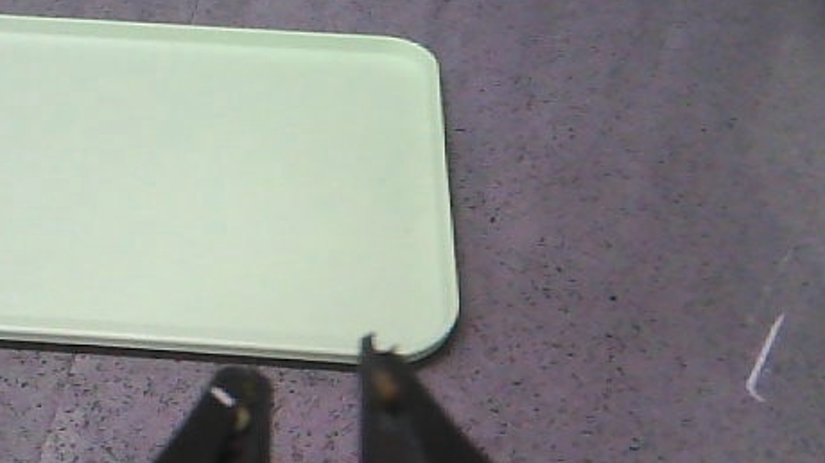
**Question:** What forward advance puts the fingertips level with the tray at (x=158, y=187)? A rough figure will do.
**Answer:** Along the tool axis, the tray at (x=158, y=187) sits beyond the tool tip by 33 centimetres.

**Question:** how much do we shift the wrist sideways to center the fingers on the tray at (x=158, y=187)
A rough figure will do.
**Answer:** Lining my fingers up with the tray at (x=158, y=187) takes a sideways move of 8 centimetres to the left.

